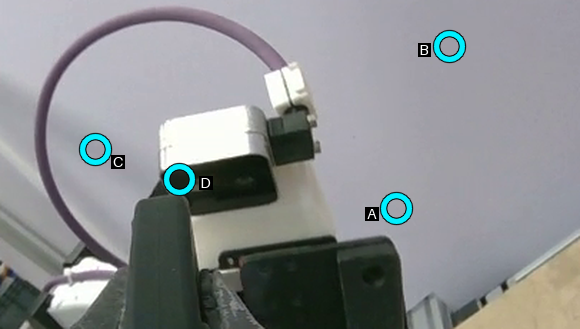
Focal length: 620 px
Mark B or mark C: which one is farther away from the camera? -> It's mark C.
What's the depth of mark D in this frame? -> 232 mm.
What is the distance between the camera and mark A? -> About 785 mm from the camera.
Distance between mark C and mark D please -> roughly 684 mm
